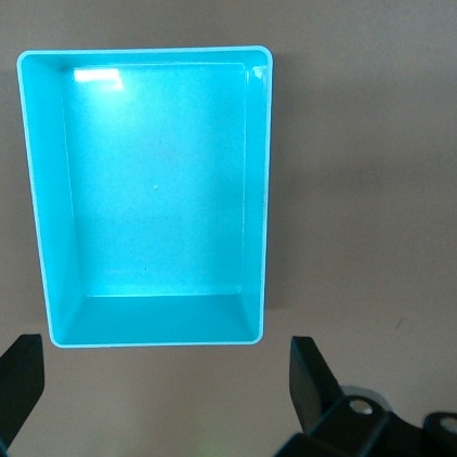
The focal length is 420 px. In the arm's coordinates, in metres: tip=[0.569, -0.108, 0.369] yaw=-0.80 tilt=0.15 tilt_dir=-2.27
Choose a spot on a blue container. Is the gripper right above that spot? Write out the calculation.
Blue container: at (147, 140)
Where the gripper would land: (179, 180)
Gap right in the picture ~ -0.036 m
Gap up in the picture ~ 0.052 m
Picture right, in the arm's axes = (cos(yaw), sin(yaw)) = (cos(-0.80), sin(-0.80)) = (0.697, -0.717)
Picture up, in the arm's axes = (-sin(yaw), cos(yaw)) = (0.717, 0.697)
Move = gap right * picture right + gap up * picture up = -0.036 * (0.697, -0.717) + 0.052 * (0.717, 0.697) = (0.012, 0.062) m
Goal = tip + move = (0.569, -0.108) + (0.012, 0.062) = (0.581, -0.046) m
Length of the move = sqrt(0.012**2 + 0.062**2) = 0.063 m
Lined up (within 0.02 m)? 0.063 >= 0.02, so no
